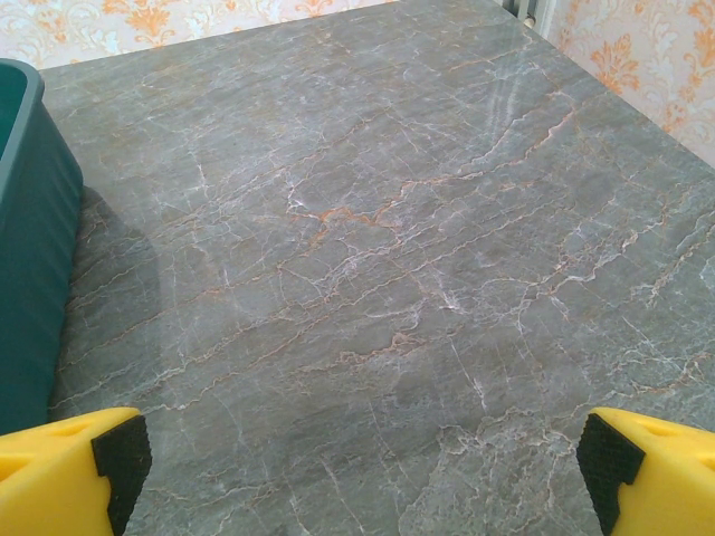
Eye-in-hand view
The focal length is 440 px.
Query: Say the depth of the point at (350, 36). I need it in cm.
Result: around 36.7 centimetres
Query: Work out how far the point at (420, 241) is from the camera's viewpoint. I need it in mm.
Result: around 216 millimetres
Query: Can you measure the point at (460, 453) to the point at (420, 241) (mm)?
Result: around 101 millimetres
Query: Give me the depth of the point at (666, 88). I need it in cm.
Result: around 31.5 centimetres
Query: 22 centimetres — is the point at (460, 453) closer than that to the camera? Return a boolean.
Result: true
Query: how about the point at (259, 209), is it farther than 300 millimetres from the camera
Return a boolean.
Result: false
